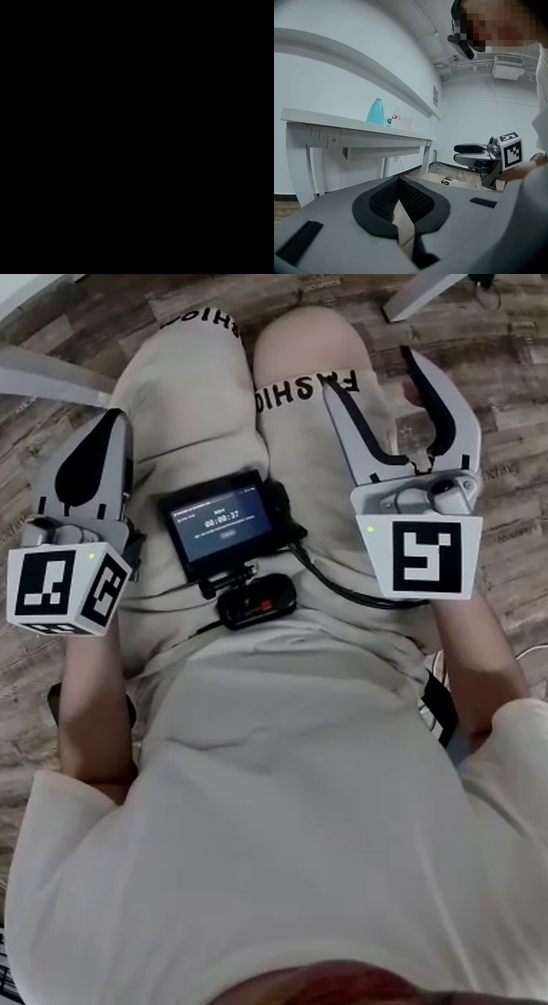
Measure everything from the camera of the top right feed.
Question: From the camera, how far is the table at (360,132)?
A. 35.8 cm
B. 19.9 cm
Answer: B.

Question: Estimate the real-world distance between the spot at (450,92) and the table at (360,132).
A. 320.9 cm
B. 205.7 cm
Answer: A.

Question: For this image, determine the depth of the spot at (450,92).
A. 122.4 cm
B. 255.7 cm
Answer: B.

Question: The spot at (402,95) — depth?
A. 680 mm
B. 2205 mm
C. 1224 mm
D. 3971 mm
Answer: C.

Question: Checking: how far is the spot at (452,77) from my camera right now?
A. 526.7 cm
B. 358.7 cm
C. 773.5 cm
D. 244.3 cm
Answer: D.

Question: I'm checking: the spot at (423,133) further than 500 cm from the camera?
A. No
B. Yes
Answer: A.

